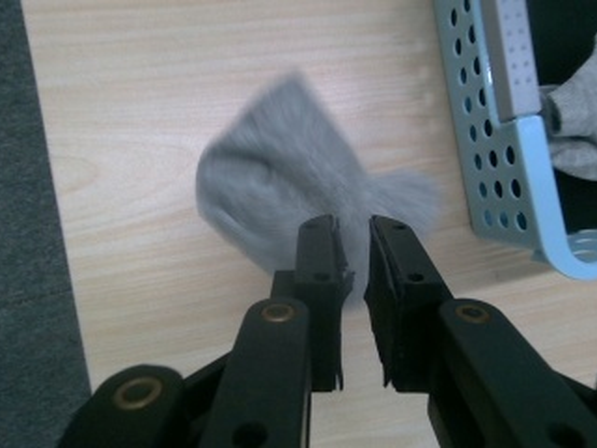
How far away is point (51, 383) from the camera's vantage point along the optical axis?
871mm

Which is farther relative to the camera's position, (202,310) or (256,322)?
(202,310)

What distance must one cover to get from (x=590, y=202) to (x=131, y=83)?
249 mm

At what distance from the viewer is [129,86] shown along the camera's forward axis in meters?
0.212

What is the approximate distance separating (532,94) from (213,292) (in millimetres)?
174

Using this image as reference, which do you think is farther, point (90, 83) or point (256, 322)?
point (90, 83)

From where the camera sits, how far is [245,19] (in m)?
0.215

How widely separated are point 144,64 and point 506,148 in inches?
7.19

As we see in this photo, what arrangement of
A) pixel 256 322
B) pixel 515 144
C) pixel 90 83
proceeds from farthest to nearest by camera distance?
pixel 90 83 → pixel 515 144 → pixel 256 322

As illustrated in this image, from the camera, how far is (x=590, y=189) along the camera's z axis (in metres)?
0.211

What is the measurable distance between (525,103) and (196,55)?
0.159 meters

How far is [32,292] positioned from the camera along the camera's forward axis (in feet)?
2.809

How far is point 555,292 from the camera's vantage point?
240 mm

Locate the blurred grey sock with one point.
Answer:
(291,176)

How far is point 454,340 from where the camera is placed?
0.208 feet

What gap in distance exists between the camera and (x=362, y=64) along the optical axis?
0.729ft

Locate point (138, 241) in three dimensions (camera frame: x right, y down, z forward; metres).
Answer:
(-0.084, 0.009, 0.216)

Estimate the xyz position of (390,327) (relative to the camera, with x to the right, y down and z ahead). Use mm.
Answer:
(19, 21, 81)
